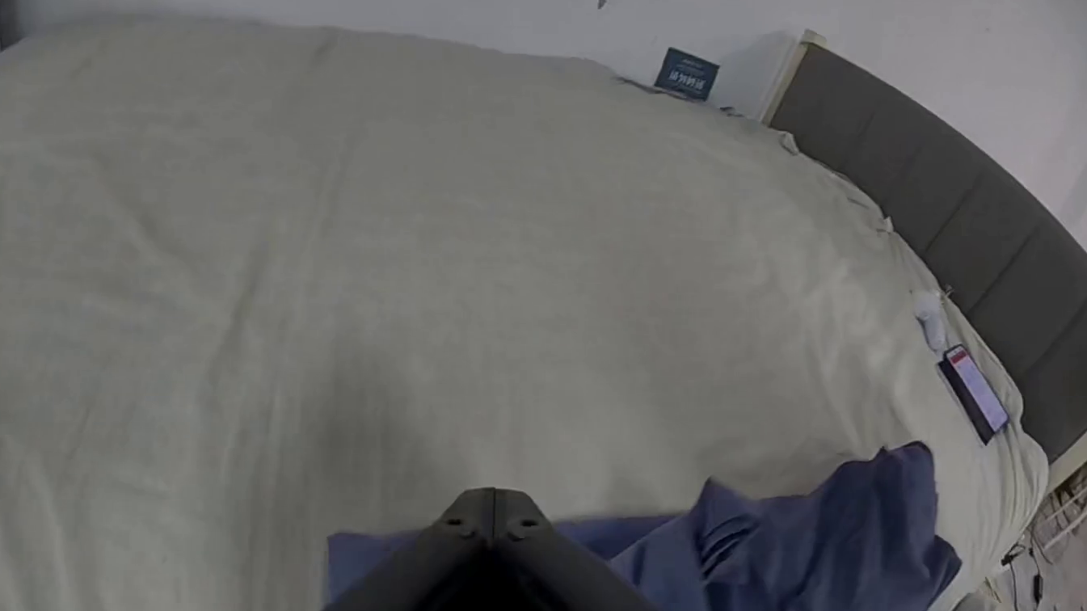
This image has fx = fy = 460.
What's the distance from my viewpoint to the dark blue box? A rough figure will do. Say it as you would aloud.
One hundred eleven centimetres
